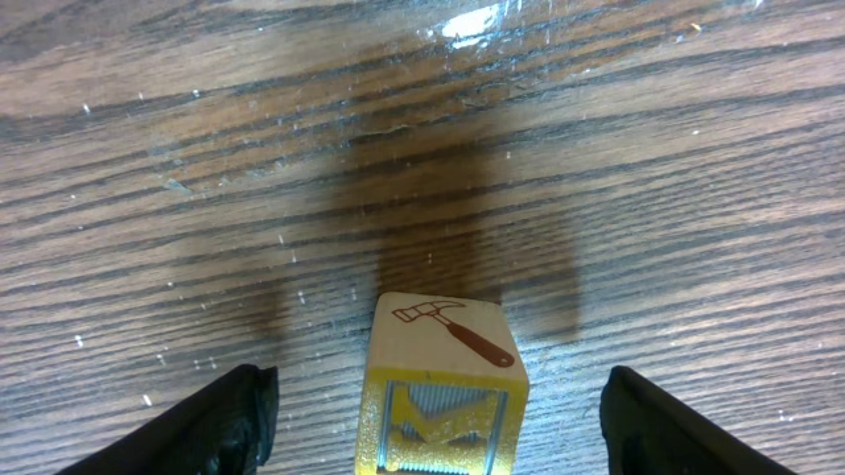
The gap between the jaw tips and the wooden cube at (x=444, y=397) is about 0.02 m.
